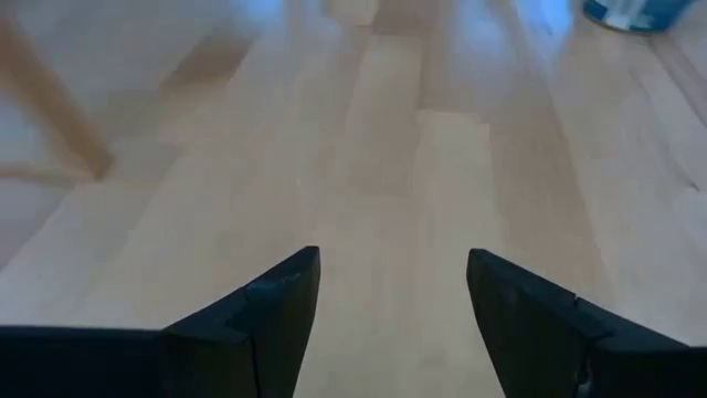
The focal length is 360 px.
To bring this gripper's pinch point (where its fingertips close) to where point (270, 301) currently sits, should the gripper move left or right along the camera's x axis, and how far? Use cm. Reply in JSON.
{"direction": "left", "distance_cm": 2.7}

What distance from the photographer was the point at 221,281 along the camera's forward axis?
16.2 cm

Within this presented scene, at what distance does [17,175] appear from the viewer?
0.658 ft

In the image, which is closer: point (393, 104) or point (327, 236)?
point (327, 236)

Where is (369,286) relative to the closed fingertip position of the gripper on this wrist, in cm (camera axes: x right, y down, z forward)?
(-0.4, 1.8, 5.1)

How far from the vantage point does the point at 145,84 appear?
256 mm

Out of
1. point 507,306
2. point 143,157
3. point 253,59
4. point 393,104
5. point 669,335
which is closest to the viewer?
point 507,306

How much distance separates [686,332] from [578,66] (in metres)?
0.21

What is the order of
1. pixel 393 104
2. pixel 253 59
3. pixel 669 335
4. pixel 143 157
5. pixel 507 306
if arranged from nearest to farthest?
pixel 507 306 < pixel 669 335 < pixel 143 157 < pixel 393 104 < pixel 253 59

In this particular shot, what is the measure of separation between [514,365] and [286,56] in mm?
267

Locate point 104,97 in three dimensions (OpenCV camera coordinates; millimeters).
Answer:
(-175, -73, 246)

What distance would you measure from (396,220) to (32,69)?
0.584 ft

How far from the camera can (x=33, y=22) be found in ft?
1.02

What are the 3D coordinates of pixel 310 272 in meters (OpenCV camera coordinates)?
(-0.012, 0.017, 0.090)

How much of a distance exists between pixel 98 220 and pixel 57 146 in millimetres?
42

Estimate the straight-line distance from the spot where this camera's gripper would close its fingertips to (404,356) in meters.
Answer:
0.05

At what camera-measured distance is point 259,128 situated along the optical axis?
22.7 centimetres

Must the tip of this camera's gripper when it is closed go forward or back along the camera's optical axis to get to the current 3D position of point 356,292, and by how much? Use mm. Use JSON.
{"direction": "forward", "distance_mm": 49}

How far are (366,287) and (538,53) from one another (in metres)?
0.25

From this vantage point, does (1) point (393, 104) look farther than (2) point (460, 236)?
Yes

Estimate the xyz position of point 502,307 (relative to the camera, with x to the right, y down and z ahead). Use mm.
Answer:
(35, 25, 85)

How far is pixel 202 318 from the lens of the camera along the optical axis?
6.4 cm

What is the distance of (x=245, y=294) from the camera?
0.07 metres

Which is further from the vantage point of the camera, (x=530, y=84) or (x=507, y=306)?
(x=530, y=84)

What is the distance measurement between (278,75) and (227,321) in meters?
0.23

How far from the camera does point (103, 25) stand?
30.9 cm

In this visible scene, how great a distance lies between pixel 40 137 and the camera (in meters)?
0.22
